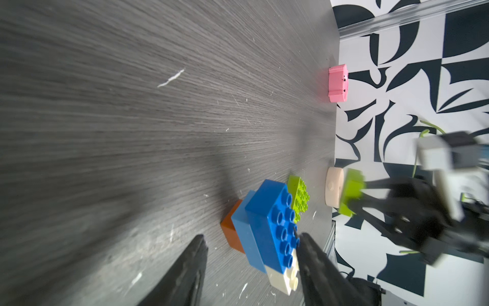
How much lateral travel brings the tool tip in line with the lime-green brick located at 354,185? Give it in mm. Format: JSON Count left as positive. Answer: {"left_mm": -151}
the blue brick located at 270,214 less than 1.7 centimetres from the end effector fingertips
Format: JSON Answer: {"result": false}
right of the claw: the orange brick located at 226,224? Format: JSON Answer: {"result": false}
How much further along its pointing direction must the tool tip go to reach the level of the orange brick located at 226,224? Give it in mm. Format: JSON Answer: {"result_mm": 46}
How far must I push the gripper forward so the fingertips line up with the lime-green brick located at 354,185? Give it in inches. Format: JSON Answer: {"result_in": 5.3}
